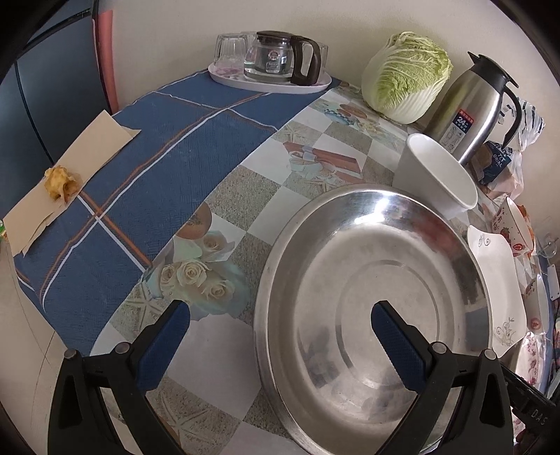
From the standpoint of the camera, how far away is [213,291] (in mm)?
143

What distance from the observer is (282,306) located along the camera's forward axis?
0.134 meters

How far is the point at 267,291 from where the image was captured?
0.116 meters

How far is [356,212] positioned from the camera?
180mm

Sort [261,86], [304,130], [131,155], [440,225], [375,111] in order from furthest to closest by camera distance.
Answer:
[375,111], [261,86], [304,130], [131,155], [440,225]

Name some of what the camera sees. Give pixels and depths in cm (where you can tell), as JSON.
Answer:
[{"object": "steel basin", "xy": [362, 268], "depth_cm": 17.0}, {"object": "square white plate", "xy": [497, 273]}, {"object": "white bowl", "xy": [437, 171], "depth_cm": 22.4}]

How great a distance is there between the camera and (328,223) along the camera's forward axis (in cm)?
16.9

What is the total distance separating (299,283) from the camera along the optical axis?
154 mm

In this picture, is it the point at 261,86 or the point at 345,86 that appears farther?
the point at 345,86

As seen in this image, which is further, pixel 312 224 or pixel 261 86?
pixel 261 86

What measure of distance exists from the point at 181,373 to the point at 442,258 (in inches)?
10.12

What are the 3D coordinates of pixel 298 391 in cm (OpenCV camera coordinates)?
(1.2, 9.6, 11.2)

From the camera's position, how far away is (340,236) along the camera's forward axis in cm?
18.1

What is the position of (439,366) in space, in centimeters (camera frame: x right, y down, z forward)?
(5.6, 4.4, 5.0)

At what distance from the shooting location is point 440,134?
12.18 inches

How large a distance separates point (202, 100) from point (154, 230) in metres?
0.243

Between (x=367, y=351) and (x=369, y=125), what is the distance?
1.108 feet

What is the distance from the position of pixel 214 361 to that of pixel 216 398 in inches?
1.04
